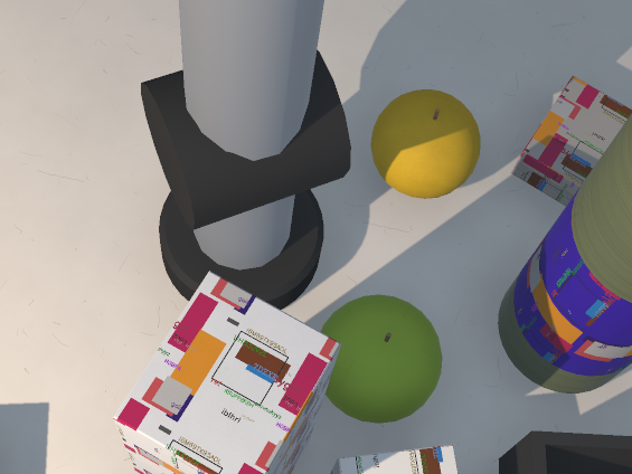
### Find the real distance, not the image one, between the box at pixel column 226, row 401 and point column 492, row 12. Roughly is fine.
Around 44 centimeters, point to point.

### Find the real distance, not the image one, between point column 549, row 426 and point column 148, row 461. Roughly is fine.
Around 28 centimeters, point to point.

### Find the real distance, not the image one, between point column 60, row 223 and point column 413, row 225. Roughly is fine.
Around 23 centimeters, point to point.

